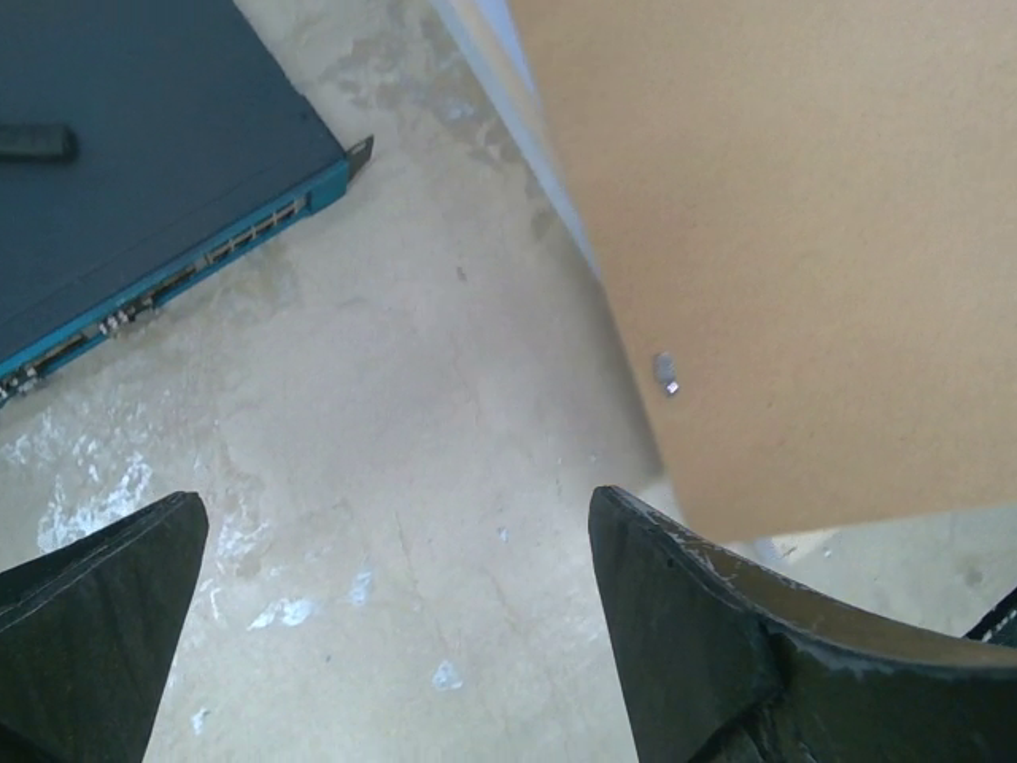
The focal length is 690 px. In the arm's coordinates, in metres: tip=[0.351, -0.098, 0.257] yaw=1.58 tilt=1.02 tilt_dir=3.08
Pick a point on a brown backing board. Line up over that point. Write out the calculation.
Brown backing board: pixel (827, 154)
Going straight down, the gripper lands at: (360, 511)
Offset right in the image ≈ 0.183 m
Offset up in the image ≈ 0.146 m
Image right, in the arm's axes = (cos(yaw), sin(yaw)) = (cos(1.58), sin(1.58)) = (-0.009, 1.000)
Image up, in the arm's axes = (-sin(yaw), cos(yaw)) = (-1.000, -0.009)
Move = offset right · image right + offset up · image up = 0.183 · (-0.009, 1.000) + 0.146 · (-1.000, -0.009) = (-0.148, 0.182) m
Goal = tip + move = (0.351, -0.098) + (-0.148, 0.182) = (0.203, 0.084) m
Distance to move = √((-0.148)² + 0.182²) = 0.235 m
Lined up before the move (within 0.02 m)? 0.235 ≥ 0.02, so no
